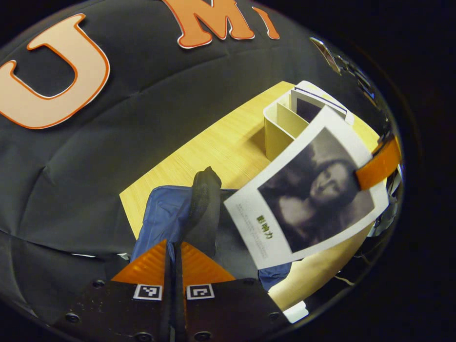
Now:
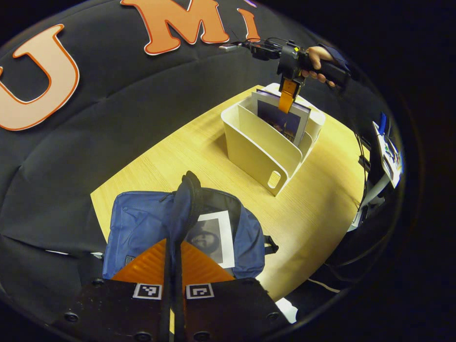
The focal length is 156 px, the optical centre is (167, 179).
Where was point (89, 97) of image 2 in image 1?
[121, 92]
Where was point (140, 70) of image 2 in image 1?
[174, 63]
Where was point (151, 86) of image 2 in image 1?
[186, 81]
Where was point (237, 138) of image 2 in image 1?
[277, 136]
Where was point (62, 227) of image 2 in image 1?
[90, 229]
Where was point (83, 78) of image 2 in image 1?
[114, 71]
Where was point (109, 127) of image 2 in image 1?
[142, 123]
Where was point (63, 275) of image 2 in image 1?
[89, 278]
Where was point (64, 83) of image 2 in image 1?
[93, 76]
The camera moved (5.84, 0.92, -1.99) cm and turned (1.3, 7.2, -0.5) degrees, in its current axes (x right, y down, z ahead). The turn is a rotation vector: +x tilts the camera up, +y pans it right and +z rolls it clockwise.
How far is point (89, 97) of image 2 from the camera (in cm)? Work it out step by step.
Same point in image 1: (121, 92)
Lens distortion: too large to triangulate
Estimated depth ≈ 33.1 cm
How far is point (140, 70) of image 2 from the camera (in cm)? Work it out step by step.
Same point in image 1: (174, 63)
Lens distortion: too large to triangulate
Estimated depth ≈ 32.9 cm
